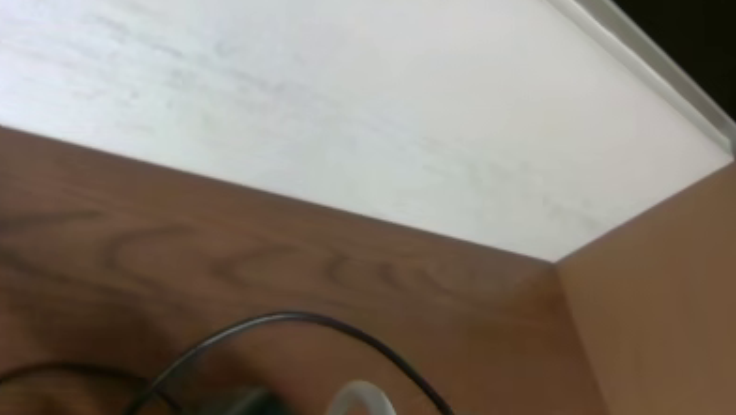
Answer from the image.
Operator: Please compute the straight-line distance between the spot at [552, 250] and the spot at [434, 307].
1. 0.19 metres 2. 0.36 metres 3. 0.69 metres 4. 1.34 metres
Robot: 2
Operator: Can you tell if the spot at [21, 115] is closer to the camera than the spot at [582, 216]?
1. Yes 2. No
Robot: 1
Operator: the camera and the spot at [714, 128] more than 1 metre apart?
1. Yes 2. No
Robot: 2
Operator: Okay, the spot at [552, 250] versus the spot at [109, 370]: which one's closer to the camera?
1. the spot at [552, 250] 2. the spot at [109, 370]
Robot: 2
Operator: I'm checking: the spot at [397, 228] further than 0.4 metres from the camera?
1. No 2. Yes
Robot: 2
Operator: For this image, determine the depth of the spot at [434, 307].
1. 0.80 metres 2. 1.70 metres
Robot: 1
